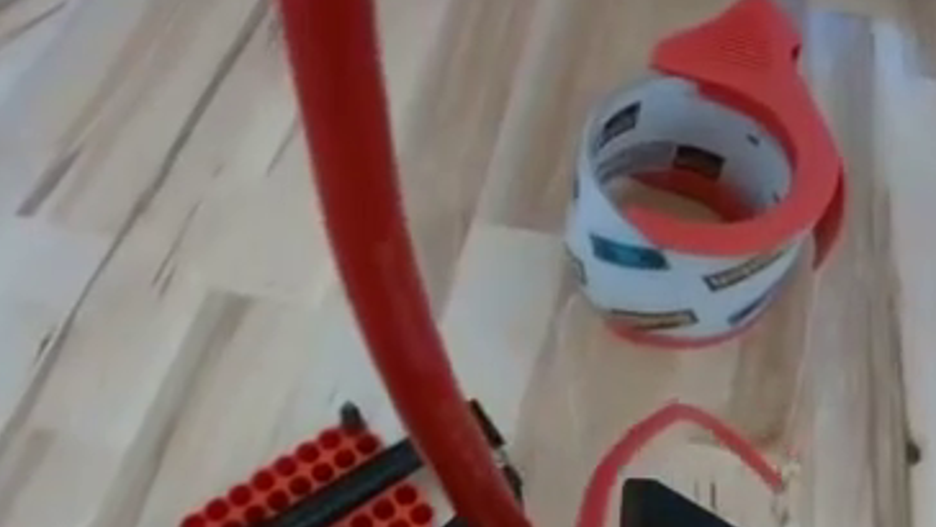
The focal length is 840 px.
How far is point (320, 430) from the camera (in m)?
0.28
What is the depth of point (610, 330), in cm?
30.5
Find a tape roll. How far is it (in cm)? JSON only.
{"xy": [711, 132], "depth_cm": 31.4}
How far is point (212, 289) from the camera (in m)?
0.31
